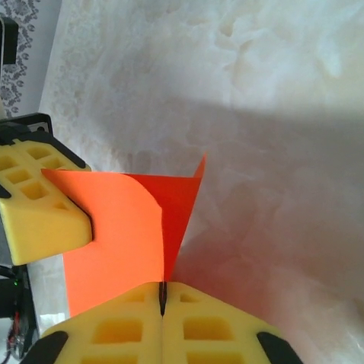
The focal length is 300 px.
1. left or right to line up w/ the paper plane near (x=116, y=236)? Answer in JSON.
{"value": "left"}
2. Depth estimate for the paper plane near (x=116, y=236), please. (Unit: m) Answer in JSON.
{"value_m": 0.130}
